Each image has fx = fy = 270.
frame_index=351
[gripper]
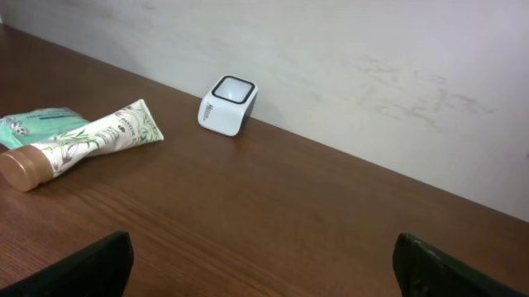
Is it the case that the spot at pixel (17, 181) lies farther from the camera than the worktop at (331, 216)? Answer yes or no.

No.

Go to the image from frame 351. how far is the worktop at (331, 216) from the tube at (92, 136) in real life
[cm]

36

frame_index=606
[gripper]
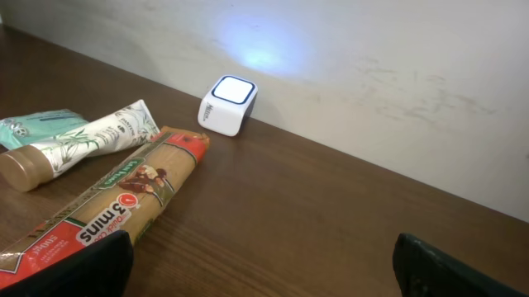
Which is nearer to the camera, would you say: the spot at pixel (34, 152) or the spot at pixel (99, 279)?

spot at pixel (99, 279)

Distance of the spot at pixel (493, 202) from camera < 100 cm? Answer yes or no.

Yes.

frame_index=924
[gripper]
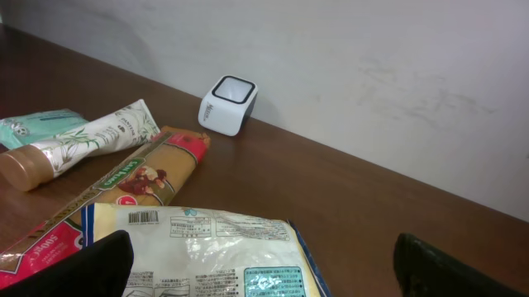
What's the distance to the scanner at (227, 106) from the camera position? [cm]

53

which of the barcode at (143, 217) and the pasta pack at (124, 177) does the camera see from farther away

pasta pack

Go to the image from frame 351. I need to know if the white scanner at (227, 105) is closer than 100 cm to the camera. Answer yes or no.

Yes.

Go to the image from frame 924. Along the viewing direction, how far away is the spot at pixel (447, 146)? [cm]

55

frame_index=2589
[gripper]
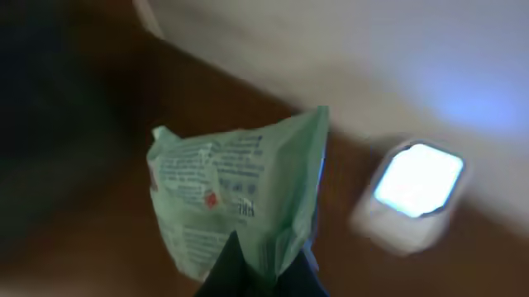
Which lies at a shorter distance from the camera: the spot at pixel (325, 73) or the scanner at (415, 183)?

scanner at (415, 183)

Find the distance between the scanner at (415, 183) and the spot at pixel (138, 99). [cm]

61

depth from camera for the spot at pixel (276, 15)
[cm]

46

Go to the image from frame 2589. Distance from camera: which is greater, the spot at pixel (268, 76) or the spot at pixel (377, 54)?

spot at pixel (268, 76)

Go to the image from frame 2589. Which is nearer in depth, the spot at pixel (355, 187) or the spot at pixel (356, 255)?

spot at pixel (356, 255)

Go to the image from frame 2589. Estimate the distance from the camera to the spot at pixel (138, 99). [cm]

65

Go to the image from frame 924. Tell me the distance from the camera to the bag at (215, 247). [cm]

26

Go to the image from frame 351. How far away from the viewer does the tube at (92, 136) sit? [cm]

36

